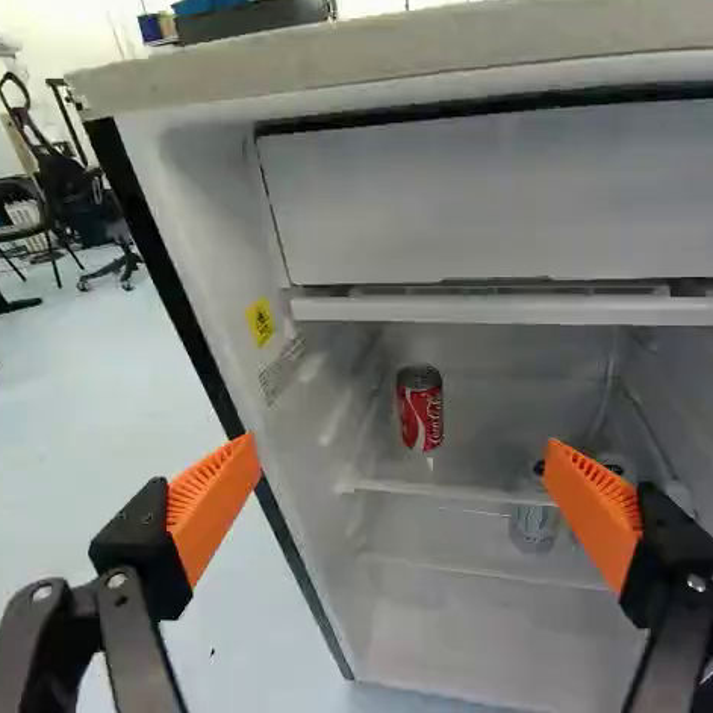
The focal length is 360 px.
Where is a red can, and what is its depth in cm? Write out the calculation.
Position in the image: (421, 407)
Endpoints: (420, 365), (420, 448)
Apparent size = 448 - 365 = 83 px
Real size ≈ 11.0 cm
Depth = focal length · real size / apparent size = 360 · 11.0 / 83 = 47.7 cm
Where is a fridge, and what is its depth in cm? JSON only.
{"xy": [527, 186], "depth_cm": 23.1}
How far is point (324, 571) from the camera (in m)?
0.42
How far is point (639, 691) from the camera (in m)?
0.08
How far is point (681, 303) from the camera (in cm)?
24.7
